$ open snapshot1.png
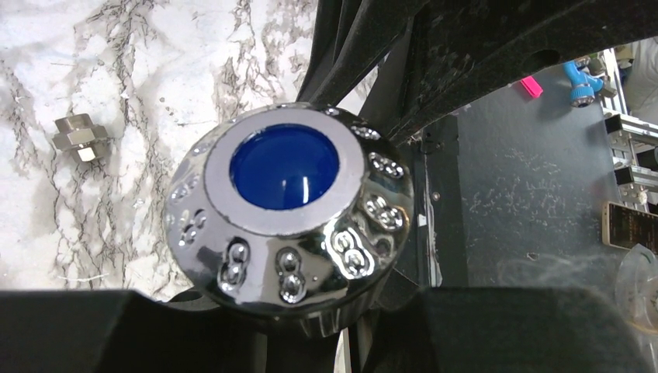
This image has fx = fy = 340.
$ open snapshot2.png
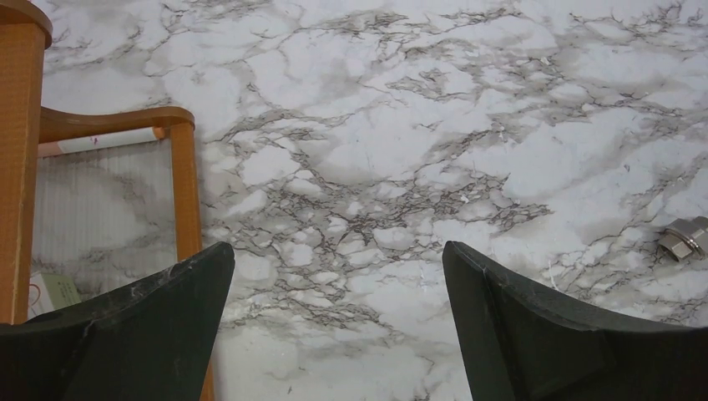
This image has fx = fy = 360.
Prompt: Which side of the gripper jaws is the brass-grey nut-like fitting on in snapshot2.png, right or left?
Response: right

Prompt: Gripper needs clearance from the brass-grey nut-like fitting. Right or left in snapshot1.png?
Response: right

